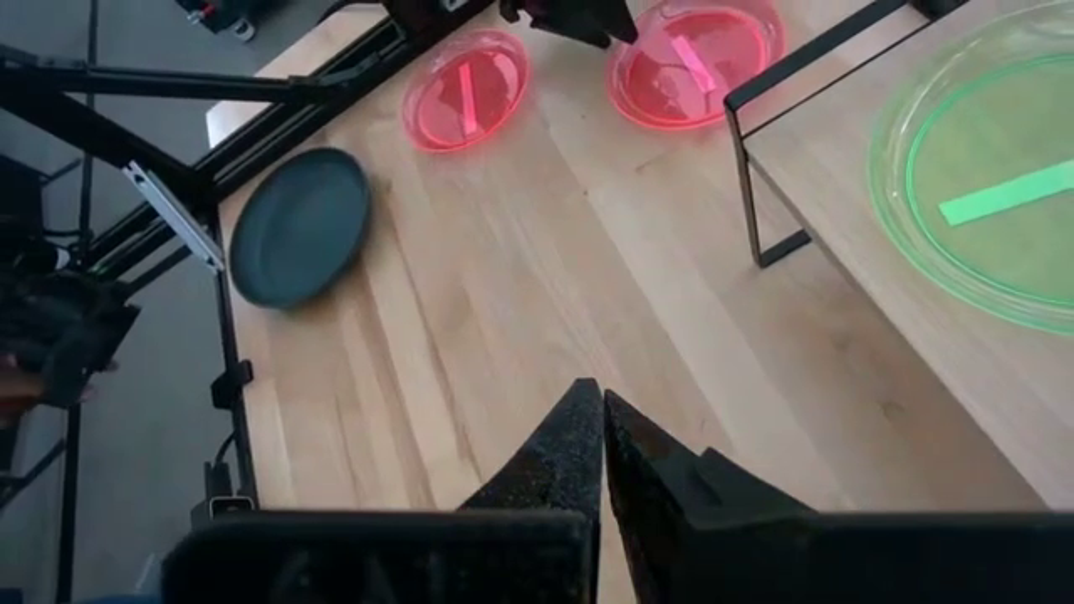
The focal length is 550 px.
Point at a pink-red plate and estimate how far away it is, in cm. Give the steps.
Position in the image: (464, 94)
Opposite edges: (419, 147), (513, 37)
Apparent size = sqrt((513 - 419)^2 + (147 - 37)^2) = 145 px
Actual size: about 15.7 cm
Distance = focal length * actual size / apparent size = 550 * 15.7 / 145 = 59.6 cm
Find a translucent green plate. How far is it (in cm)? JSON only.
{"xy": [970, 153], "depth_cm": 24.6}
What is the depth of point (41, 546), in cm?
189.3
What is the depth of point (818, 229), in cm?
26.1
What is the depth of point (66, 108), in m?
0.547
